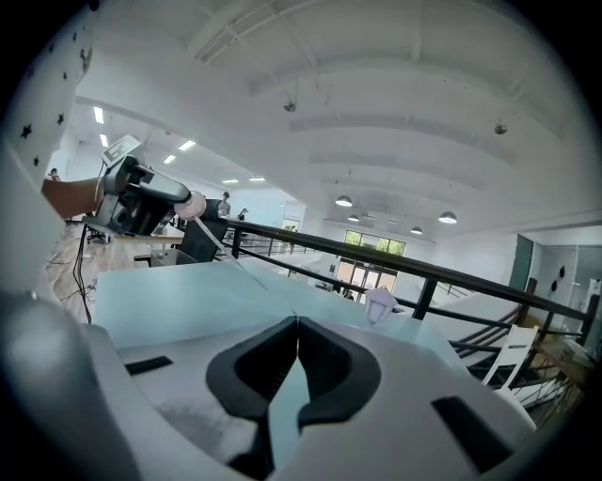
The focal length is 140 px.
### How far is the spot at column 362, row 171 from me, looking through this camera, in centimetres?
422.6 centimetres

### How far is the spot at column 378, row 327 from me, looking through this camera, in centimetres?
45.9 centimetres

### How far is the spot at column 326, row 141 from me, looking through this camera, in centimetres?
334.1 centimetres

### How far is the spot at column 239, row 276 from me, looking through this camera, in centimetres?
67.3 centimetres

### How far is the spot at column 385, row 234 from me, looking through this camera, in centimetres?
630.0 centimetres

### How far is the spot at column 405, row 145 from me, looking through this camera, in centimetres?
256.1 centimetres

